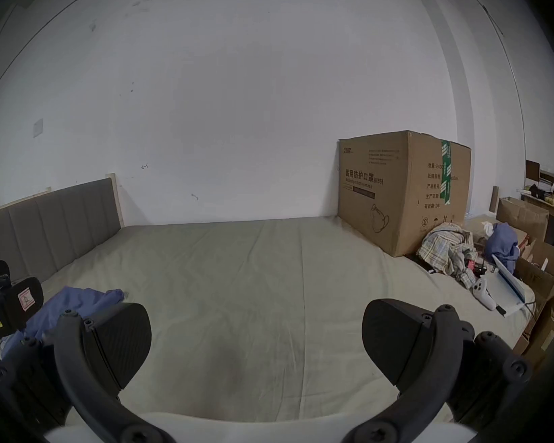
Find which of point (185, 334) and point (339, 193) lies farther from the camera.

point (339, 193)

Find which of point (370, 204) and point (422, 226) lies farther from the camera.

point (370, 204)

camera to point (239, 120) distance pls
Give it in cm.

100.7

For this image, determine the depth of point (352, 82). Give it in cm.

98.0

